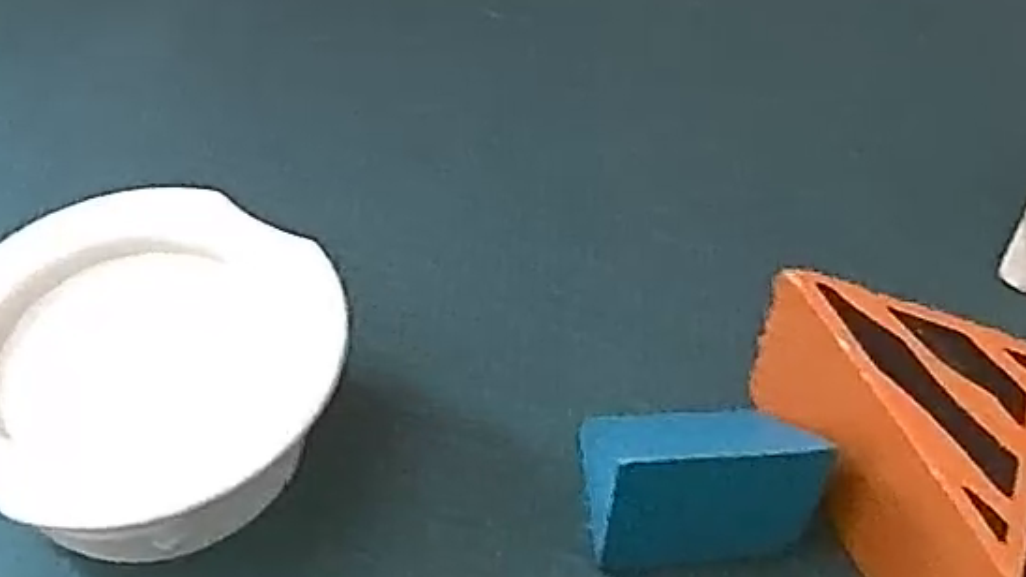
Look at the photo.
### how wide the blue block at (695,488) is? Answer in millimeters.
about 32 millimeters

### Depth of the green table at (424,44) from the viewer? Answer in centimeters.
about 25 centimeters

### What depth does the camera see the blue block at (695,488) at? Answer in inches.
about 6 inches

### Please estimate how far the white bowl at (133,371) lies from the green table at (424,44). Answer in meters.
about 0.12 meters

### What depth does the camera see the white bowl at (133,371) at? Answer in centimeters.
about 16 centimeters

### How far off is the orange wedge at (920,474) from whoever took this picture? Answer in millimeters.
about 135 millimeters

